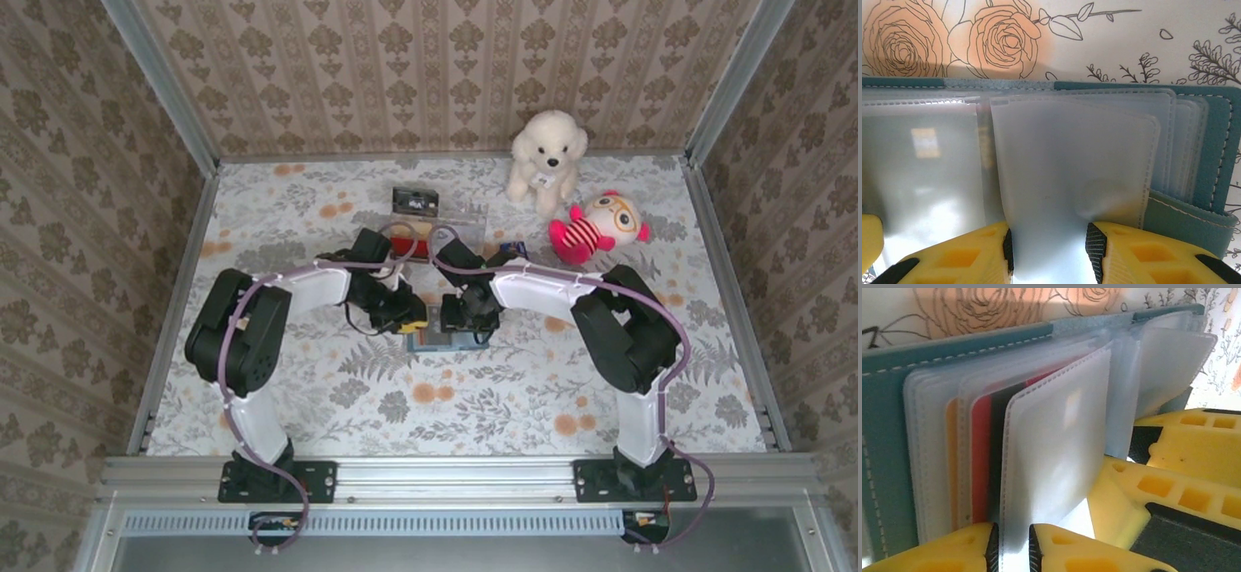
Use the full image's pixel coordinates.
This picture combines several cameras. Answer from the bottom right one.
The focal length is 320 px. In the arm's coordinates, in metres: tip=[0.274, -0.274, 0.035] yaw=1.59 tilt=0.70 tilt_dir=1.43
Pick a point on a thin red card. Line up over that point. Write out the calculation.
Thin red card: pixel (979, 460)
Where the gripper would land: (1009, 531)
Offset right in the image ~ -0.005 m
Offset up in the image ~ 0.028 m
Image right, in the arm's axes = (cos(yaw), sin(yaw)) = (cos(1.59), sin(1.59)) = (-0.019, 1.000)
Image up, in the arm's axes = (-sin(yaw), cos(yaw)) = (-1.000, -0.019)
Move = offset right * image right + offset up * image up = -0.005 * (-0.019, 1.000) + 0.028 * (-1.000, -0.019) = (-0.028, -0.006) m
Target = tip + move = (0.274, -0.274) + (-0.028, -0.006) = (0.246, -0.280) m
Distance to move = sqrt((-0.028)**2 + (-0.006)**2) = 0.029 m
Lined up already (within 0.02 m)? 0.029 >= 0.02, so no
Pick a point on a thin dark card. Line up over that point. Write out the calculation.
Thin dark card: pixel (999, 444)
Where the gripper would land: (1009, 531)
Offset right in the image ~ 0.002 m
Offset up in the image ~ 0.030 m
Image right, in the arm's axes = (cos(yaw), sin(yaw)) = (cos(1.59), sin(1.59)) = (-0.019, 1.000)
Image up, in the arm's axes = (-sin(yaw), cos(yaw)) = (-1.000, -0.019)
Move = offset right * image right + offset up * image up = 0.002 * (-0.019, 1.000) + 0.030 * (-1.000, -0.019) = (-0.030, 0.001) m
Target = tip + move = (0.274, -0.274) + (-0.030, 0.001) = (0.244, -0.273) m
Distance to move = sqrt((-0.030)**2 + 0.001**2) = 0.030 m
Lined up already (within 0.02 m)? 0.030 >= 0.02, so no
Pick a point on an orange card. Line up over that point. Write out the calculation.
Orange card: pixel (952, 469)
Where the gripper would land: (1009, 531)
Offset right in the image ~ -0.011 m
Offset up in the image ~ 0.026 m
Image right, in the arm's axes = (cos(yaw), sin(yaw)) = (cos(1.59), sin(1.59)) = (-0.019, 1.000)
Image up, in the arm's axes = (-sin(yaw), cos(yaw)) = (-1.000, -0.019)
Move = offset right * image right + offset up * image up = -0.011 * (-0.019, 1.000) + 0.026 * (-1.000, -0.019) = (-0.026, -0.011) m
Target = tip + move = (0.274, -0.274) + (-0.026, -0.011) = (0.248, -0.285) m
Distance to move = sqrt((-0.026)**2 + (-0.011)**2) = 0.028 m
Lined up already (within 0.02 m)? 0.028 >= 0.02, so no
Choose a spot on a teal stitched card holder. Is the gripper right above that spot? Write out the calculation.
Teal stitched card holder: pixel (878, 453)
Where the gripper would land: (1009, 531)
Offset right in the image ~ -0.025 m
Offset up in the image ~ 0.034 m
Image right, in the arm's axes = (cos(yaw), sin(yaw)) = (cos(1.59), sin(1.59)) = (-0.019, 1.000)
Image up, in the arm's axes = (-sin(yaw), cos(yaw)) = (-1.000, -0.019)
Move = offset right * image right + offset up * image up = -0.025 * (-0.019, 1.000) + 0.034 * (-1.000, -0.019) = (-0.034, -0.026) m
Target = tip + move = (0.274, -0.274) + (-0.034, -0.026) = (0.240, -0.300) m
Distance to move = sqrt((-0.034)**2 + (-0.026)**2) = 0.043 m
Lined up (within 0.02 m)? 0.043 >= 0.02, so no
